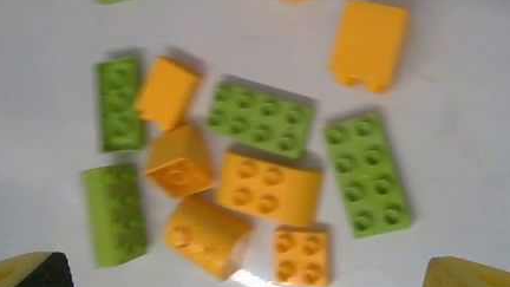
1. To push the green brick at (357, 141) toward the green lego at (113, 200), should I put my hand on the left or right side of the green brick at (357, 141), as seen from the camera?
right
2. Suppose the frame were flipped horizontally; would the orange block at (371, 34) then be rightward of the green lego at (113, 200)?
no
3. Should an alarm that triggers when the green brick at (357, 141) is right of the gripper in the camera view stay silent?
no
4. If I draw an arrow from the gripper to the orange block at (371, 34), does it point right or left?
right
